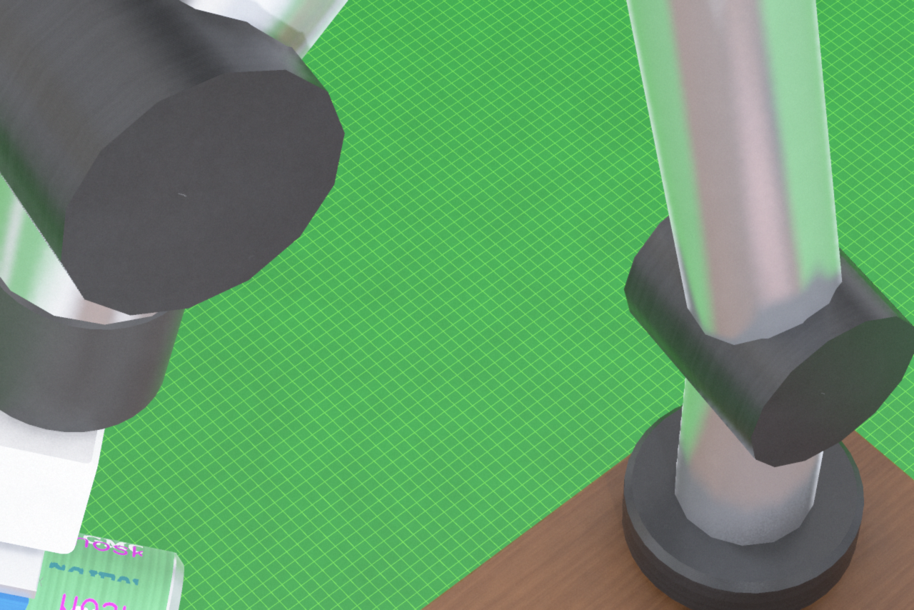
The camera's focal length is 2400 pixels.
Report the point-to-point distance between the spot at (323, 143) and the spot at (620, 453).
[1] 5 feet
[2] 8 feet
[3] 12 feet
[4] 3 feet
[1] 5 feet
In this photo, does the spot at (620, 453) lie less than 15 feet from the point the shot was taken from?
[1] Yes
[2] No
[1] Yes
Give me the range from the camera to the spot at (408, 1).
[1] 15 feet
[2] 8 feet
[2] 8 feet
distance from the spot at (453, 469) to the spot at (408, 1)? Round it.
2 feet.
Along the viewing direction, how far away is the spot at (729, 578)?
[1] 4 feet
[2] 21 feet
[3] 7 feet
[4] 12 feet
[1] 4 feet
